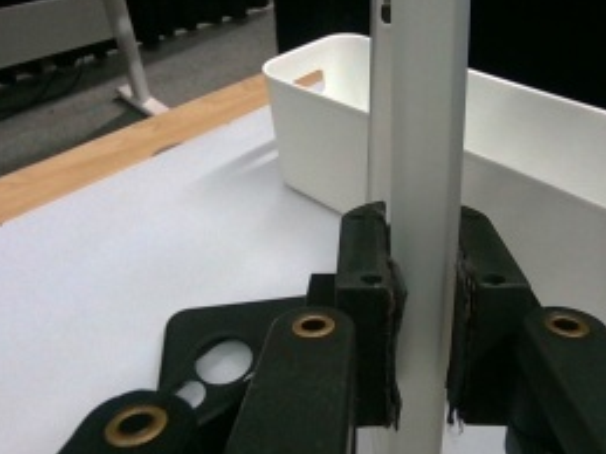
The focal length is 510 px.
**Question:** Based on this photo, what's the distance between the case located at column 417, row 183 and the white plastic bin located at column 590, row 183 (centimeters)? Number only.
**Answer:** 29.0

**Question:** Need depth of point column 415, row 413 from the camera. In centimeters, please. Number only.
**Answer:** 8.6

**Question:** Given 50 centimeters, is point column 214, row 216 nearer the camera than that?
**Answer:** Yes.

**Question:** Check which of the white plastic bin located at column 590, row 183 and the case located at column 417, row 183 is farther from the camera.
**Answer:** white plastic bin

